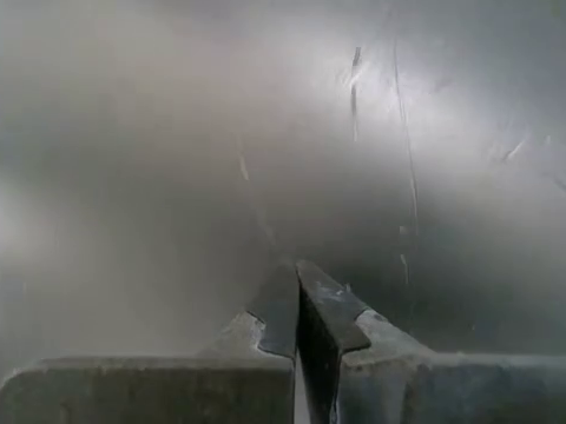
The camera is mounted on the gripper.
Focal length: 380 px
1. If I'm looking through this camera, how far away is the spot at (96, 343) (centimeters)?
around 15.4 centimeters
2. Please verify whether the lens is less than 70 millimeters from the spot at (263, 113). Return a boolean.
false
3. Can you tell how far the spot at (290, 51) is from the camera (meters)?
around 0.134 meters
